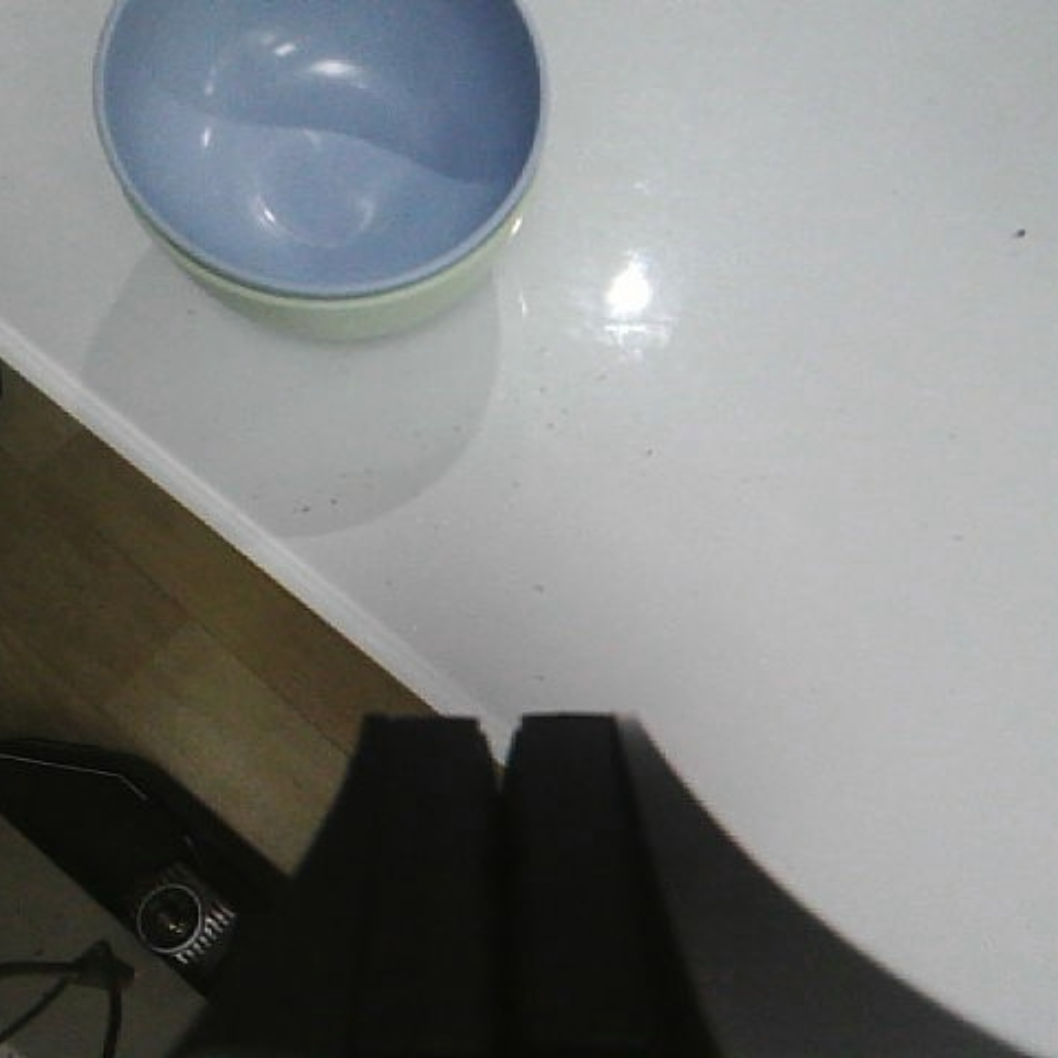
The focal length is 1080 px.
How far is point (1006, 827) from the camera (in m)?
0.33
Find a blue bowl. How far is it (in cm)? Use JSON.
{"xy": [318, 148], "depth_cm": 38.5}
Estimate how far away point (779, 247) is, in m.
0.40
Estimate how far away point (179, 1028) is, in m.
0.83
